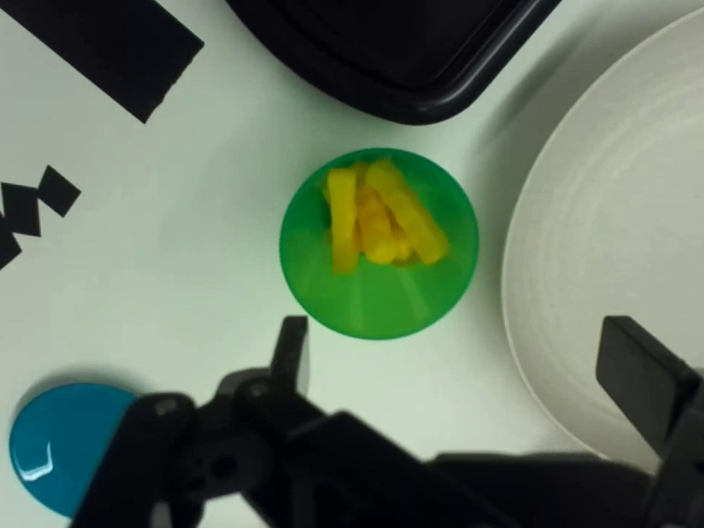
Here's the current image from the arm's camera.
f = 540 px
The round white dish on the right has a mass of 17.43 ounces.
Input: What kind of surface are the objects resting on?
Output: A white tabletop
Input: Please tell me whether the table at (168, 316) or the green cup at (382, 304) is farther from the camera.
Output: table
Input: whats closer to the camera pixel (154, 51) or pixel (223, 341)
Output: pixel (154, 51)
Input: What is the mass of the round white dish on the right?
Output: The round white dish on the right has a mass of 17.43 ounces.
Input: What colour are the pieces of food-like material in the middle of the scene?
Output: Yellow
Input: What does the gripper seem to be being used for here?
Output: It seems to be handling food or dishes on a table.
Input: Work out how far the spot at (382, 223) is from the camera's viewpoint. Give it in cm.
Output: 24.0
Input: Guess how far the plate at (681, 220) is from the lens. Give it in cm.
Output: 28.7
